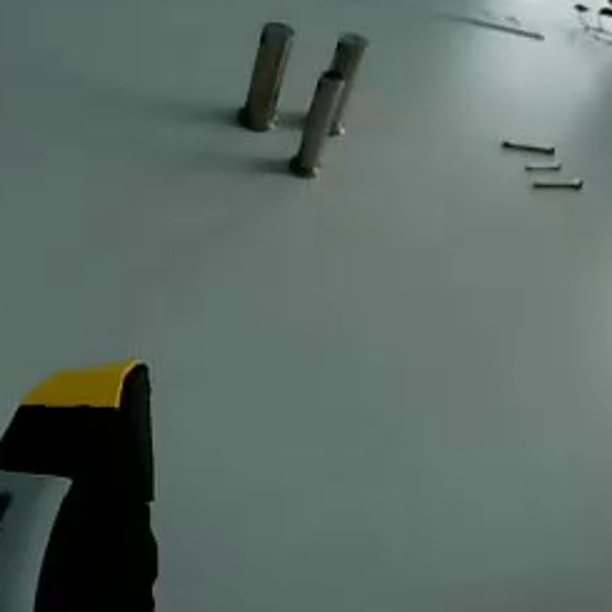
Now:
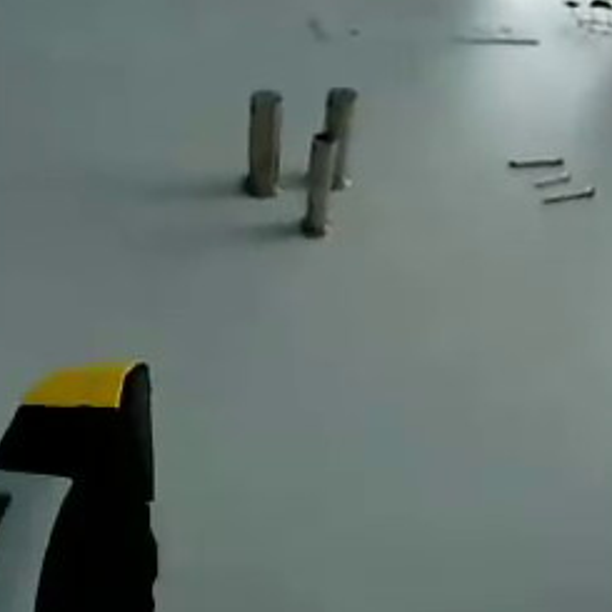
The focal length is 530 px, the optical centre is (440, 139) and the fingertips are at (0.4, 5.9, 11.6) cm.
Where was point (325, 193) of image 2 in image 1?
[321, 136]
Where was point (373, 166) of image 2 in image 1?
[369, 120]
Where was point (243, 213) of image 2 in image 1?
[234, 144]
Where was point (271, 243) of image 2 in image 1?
[259, 178]
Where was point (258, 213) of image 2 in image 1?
[249, 146]
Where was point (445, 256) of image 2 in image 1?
[432, 219]
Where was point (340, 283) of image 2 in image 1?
[326, 229]
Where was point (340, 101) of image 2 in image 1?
[351, 47]
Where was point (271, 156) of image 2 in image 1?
[271, 91]
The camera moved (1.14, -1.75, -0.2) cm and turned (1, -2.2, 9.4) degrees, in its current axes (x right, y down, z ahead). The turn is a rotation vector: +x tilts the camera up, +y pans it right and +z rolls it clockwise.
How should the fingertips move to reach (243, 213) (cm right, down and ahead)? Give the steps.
Same point in image 1: (234, 144)
Lens distortion: too large to triangulate
Estimated depth ≈ 30.0 cm
Right of the camera ≈ -11.8 cm
Down from the camera ≈ 4.4 cm
From the fingertips = (right, down, depth) - fingertips = (-11.8, 4.4, 30.0) - (0.4, 5.9, 11.6) = (-12.2, -1.5, 18.4) cm
Between the fingers? no
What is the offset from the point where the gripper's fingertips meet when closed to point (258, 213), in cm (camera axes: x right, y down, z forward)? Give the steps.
Same point in image 1: (249, 146)
Lens distortion: too large to triangulate
Estimated depth ≈ 30.3 cm
Right of the camera ≈ -10.9 cm
Down from the camera ≈ 4.4 cm
From the fingertips = (right, down, depth) - fingertips = (-10.9, 4.4, 30.3) - (0.4, 5.9, 11.6) = (-11.3, -1.5, 18.7) cm
Between the fingers? no
